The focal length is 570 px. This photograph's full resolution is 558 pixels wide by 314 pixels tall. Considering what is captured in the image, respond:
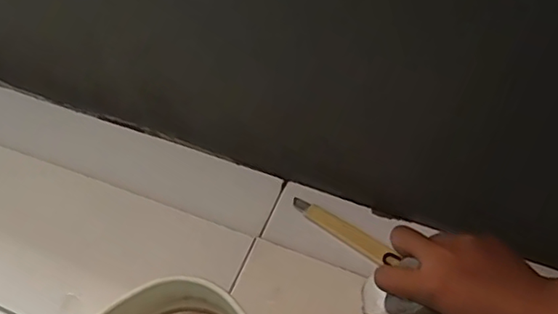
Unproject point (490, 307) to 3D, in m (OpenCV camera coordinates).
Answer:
(0.143, 0.101, 0.383)

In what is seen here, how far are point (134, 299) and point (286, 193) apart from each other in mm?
219

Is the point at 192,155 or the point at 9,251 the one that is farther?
the point at 192,155

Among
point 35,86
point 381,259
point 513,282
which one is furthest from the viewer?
point 35,86

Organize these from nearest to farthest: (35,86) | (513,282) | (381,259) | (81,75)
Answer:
(513,282) < (381,259) < (81,75) < (35,86)

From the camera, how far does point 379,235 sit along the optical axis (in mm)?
559

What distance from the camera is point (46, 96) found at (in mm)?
664

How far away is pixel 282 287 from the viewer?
515mm

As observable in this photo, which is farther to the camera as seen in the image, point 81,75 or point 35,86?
point 35,86

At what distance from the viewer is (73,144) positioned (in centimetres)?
62.4

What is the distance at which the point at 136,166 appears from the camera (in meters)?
0.603

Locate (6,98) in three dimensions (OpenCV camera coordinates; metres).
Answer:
(-0.324, -0.069, 0.674)

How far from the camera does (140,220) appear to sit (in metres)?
0.561

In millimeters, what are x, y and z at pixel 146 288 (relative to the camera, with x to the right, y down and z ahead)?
(-93, 92, 398)

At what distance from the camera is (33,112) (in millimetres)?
657

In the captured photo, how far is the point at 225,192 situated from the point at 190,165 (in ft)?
0.173

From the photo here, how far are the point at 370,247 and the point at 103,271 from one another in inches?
9.93

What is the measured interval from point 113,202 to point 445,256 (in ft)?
1.090

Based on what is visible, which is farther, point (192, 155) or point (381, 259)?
point (192, 155)

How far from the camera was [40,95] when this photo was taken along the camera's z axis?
2.189 ft

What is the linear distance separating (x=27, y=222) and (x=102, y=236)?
8.1 cm

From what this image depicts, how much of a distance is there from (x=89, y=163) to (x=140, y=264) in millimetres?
137

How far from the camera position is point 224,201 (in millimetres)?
575
